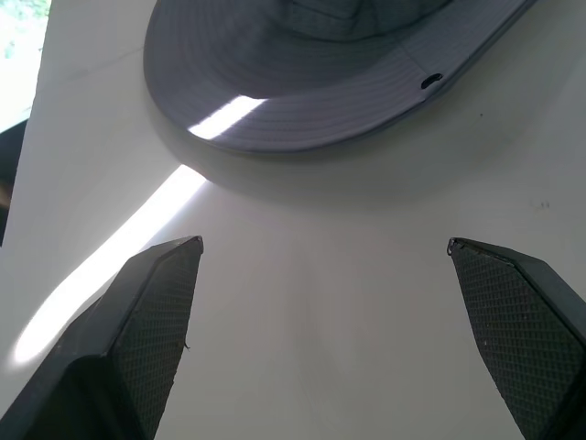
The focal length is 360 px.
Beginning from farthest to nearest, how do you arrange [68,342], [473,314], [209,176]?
[209,176] > [473,314] > [68,342]

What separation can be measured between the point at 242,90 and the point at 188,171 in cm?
6.7

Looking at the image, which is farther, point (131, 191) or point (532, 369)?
point (131, 191)

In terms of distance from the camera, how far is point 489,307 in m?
0.083

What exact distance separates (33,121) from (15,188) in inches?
3.25

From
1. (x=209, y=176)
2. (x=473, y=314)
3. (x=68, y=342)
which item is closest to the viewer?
(x=68, y=342)

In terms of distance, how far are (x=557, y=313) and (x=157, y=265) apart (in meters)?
0.074

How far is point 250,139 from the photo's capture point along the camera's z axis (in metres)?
0.220

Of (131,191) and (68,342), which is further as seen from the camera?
(131,191)

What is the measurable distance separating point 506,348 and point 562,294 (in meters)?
0.018

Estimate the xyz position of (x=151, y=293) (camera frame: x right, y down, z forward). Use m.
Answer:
(-0.027, 0.014, 0.068)

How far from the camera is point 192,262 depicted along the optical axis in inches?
3.70

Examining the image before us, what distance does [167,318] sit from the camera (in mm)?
75

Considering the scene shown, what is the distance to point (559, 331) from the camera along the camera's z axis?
0.199 ft

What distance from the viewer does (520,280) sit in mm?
71

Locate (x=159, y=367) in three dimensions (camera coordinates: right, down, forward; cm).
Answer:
(-2.6, 2.9, 7.1)

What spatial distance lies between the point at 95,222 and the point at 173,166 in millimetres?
74

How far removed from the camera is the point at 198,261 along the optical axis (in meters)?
0.100

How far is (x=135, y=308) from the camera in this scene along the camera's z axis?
6.2 centimetres

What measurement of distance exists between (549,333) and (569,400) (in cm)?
1.1

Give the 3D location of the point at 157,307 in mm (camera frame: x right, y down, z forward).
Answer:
(-26, 17, 70)

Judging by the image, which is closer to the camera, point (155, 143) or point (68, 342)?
point (68, 342)

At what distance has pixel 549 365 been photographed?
2.48 inches
